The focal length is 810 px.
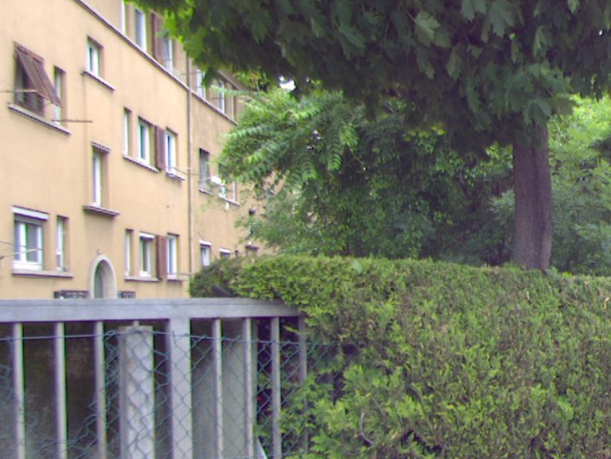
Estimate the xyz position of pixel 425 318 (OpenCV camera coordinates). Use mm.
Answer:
(565, 400, 3823)

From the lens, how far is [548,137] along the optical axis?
4.69 meters

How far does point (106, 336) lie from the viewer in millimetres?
3346

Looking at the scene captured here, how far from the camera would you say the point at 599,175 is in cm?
1104

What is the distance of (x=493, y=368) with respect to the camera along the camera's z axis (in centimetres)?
399

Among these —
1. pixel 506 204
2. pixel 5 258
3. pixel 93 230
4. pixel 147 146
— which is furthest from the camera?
pixel 147 146

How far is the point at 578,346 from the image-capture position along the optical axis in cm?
434

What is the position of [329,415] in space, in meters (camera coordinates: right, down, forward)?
(0.10, 0.78, 3.57)

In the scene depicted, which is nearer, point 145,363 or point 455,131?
point 145,363

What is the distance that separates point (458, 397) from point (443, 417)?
5.3 inches

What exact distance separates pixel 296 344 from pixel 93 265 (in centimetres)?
1659

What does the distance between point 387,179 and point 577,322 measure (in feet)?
27.0

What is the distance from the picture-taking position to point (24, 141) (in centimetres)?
1715

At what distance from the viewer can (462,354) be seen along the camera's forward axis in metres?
3.88

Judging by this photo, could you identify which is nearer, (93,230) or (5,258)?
(5,258)

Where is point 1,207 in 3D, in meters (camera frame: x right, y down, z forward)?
(-5.29, -0.30, 16.14)

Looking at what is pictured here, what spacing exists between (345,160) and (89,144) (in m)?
8.54

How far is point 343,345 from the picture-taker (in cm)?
381

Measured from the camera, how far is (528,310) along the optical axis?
4.19 m

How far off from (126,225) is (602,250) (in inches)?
545

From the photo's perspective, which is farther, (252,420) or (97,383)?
(252,420)

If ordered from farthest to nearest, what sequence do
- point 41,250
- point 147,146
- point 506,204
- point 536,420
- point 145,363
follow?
point 147,146, point 41,250, point 506,204, point 536,420, point 145,363

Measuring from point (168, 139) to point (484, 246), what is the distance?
49.4 feet
